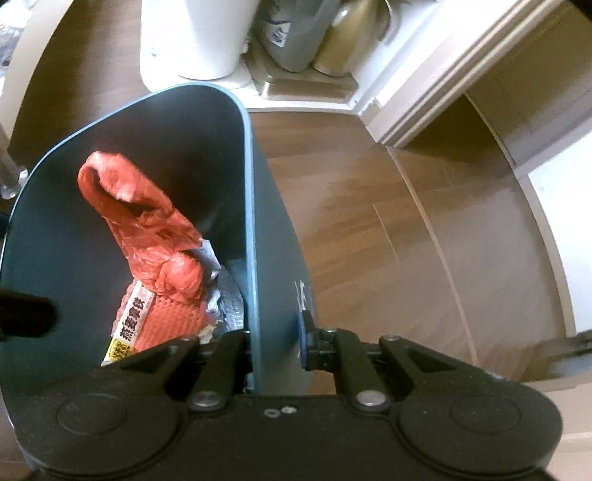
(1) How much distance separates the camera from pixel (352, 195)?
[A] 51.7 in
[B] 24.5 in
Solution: [B]
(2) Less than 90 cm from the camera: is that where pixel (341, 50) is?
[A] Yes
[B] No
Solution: [A]
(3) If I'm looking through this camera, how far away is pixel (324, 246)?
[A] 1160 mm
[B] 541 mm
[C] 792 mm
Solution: [B]
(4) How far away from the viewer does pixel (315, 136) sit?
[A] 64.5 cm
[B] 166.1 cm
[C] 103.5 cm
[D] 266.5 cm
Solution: [A]
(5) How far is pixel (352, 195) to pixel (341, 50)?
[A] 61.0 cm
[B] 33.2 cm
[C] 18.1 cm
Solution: [B]
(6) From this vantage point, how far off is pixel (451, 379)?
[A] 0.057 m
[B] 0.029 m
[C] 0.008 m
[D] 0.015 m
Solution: [A]
